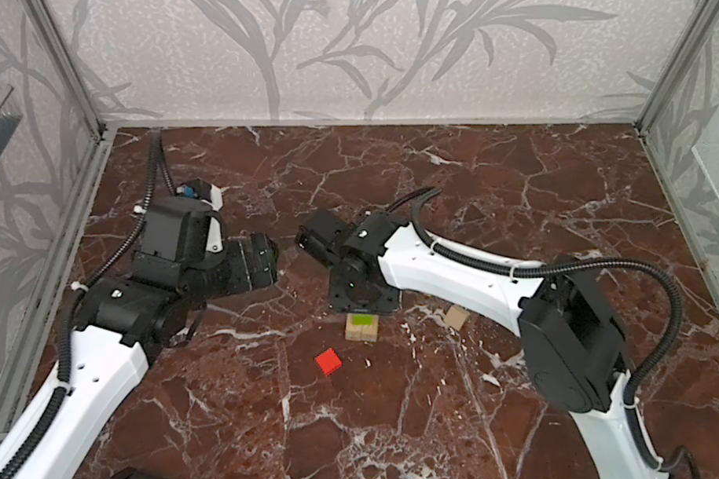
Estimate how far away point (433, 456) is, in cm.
81.9
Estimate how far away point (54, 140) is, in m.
1.137
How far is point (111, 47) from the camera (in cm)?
112.7
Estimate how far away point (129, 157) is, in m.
1.192
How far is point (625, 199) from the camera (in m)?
1.122
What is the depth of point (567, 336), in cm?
52.4
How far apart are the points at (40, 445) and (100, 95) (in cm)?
90.9
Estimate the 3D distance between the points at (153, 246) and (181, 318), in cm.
7.7
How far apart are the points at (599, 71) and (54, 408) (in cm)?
112.9
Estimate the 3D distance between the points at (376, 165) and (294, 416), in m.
0.514
